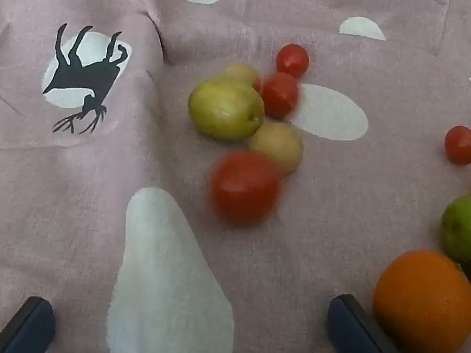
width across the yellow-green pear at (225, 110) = 42 millimeters
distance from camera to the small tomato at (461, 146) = 155 millimeters
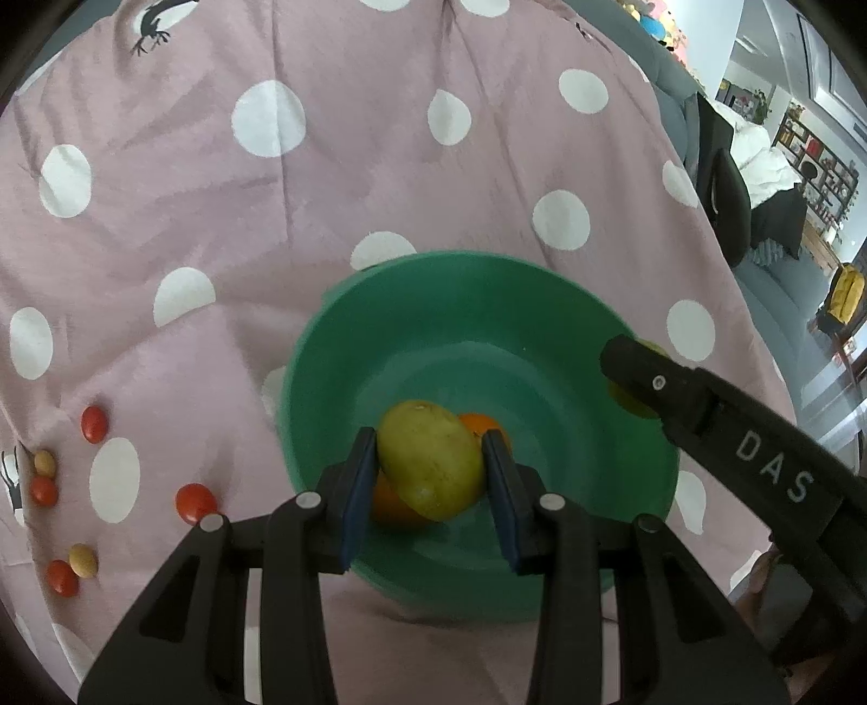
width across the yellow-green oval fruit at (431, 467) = 35 millimeters
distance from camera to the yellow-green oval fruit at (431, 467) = 101 millimeters
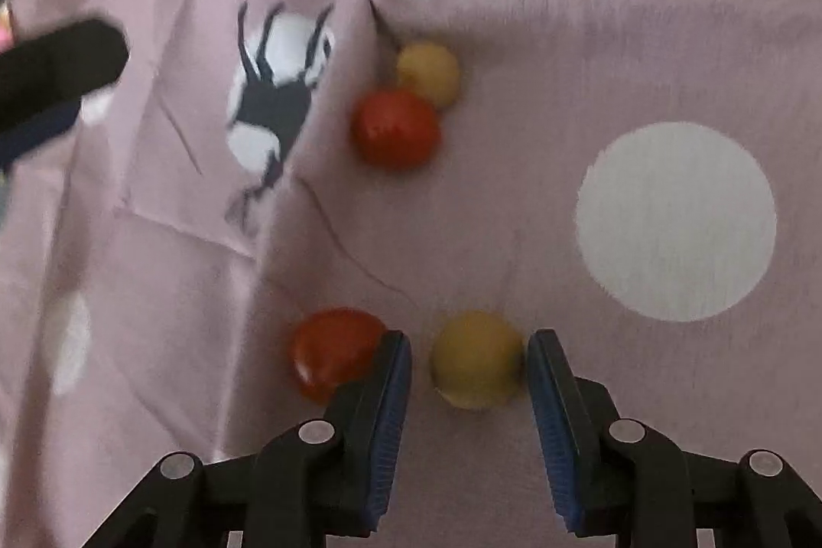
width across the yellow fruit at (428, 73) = 28 millimeters
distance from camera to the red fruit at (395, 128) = 157 millimeters
